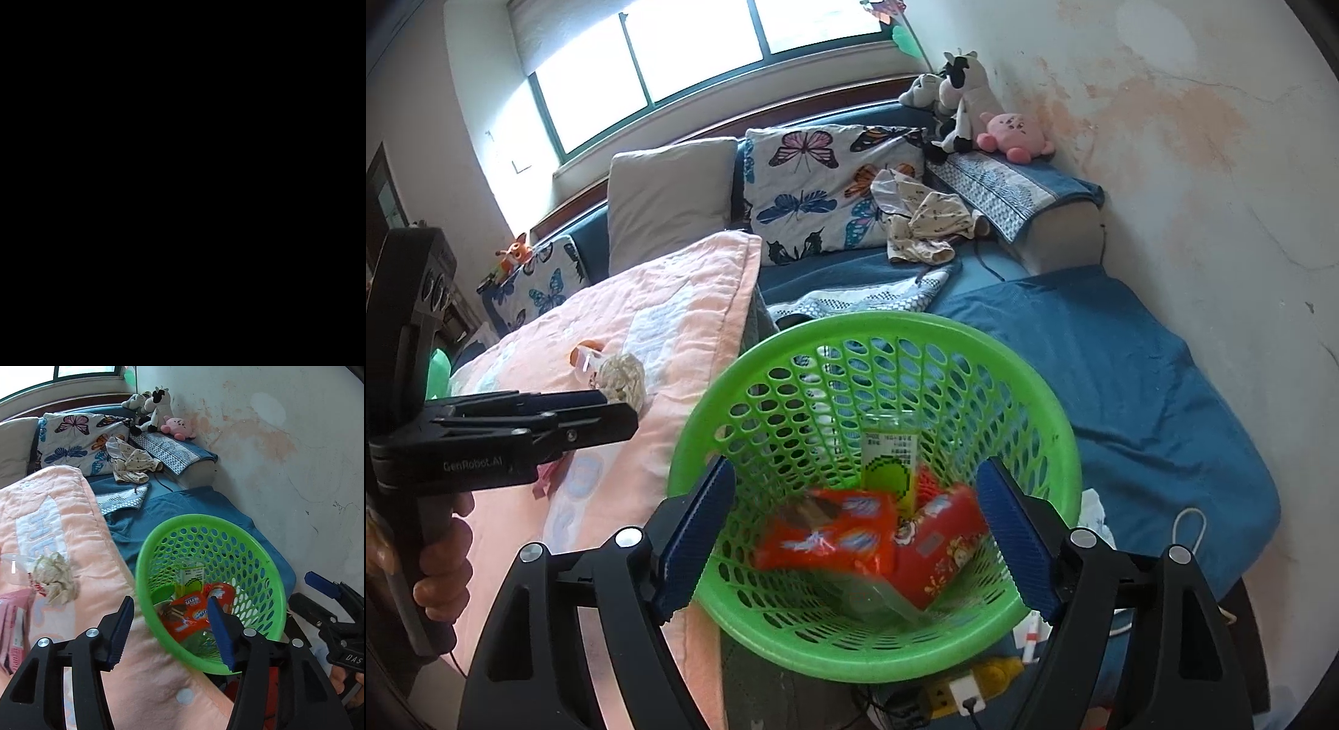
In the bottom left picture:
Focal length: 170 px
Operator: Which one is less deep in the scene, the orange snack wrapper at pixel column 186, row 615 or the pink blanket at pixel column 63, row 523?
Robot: the pink blanket
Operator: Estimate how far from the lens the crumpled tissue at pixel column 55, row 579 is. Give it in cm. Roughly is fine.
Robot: roughly 15cm
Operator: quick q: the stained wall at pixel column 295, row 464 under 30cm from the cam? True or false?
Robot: false
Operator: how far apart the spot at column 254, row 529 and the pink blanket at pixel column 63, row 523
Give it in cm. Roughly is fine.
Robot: roughly 84cm
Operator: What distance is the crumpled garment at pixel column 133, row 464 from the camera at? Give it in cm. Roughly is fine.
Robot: roughly 84cm
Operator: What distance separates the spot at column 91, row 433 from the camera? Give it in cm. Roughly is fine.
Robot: roughly 74cm
